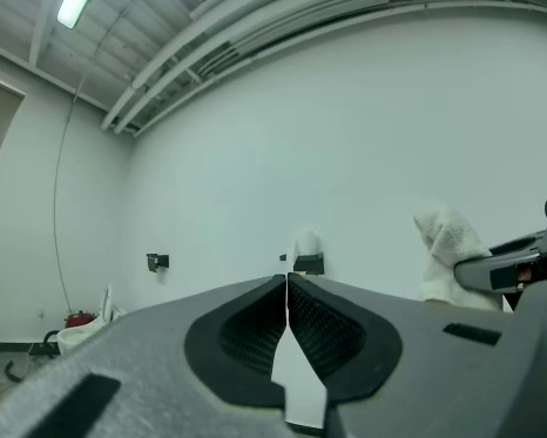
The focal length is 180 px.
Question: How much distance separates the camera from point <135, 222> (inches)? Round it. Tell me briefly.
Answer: Measured from the camera, point <135, 222> is 61 inches away.

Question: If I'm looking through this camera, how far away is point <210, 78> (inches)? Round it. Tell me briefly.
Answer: Point <210, 78> is at a depth of 45 inches.

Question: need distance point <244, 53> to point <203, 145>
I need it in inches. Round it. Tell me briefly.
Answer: Straight-line distance, point <244, 53> to point <203, 145>: 32 inches.

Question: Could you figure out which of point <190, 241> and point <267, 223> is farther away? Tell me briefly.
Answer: Comparing point <190, 241> with point <267, 223>, the object at greater depth is point <190, 241>.

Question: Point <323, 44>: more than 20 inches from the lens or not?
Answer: yes

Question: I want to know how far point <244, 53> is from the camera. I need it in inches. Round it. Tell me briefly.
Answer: The z-distance from the camera to point <244, 53> is 40 inches.

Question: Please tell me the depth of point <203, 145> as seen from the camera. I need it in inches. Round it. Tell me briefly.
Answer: From where the picture was taken, point <203, 145> is about 47 inches away.

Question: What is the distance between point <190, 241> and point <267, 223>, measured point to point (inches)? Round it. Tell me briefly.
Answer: The straight-line distance between point <190, 241> and point <267, 223> is 23 inches.

